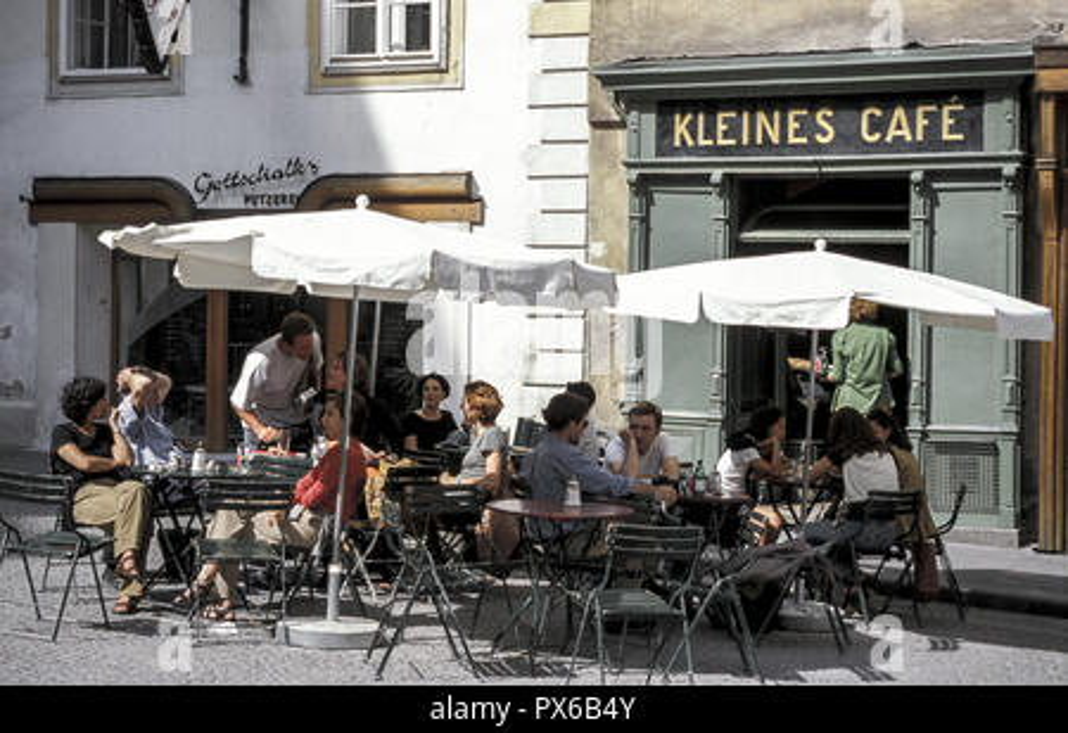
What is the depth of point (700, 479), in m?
12.273
